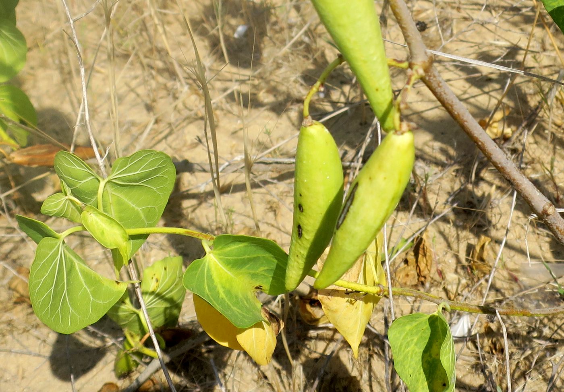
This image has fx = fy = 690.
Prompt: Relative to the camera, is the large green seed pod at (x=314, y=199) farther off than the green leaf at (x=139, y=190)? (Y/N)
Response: N.

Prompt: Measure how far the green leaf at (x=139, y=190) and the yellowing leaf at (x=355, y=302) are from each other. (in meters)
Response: 0.126 meters.

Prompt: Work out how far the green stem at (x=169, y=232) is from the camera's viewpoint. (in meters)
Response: 0.321 meters.

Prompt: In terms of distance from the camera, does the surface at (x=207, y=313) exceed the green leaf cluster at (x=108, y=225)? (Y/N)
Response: Y.

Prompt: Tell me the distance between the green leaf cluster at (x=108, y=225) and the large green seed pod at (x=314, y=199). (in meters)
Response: 0.110 meters.

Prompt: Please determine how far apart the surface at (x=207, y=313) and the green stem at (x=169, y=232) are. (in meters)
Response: 0.064 meters.

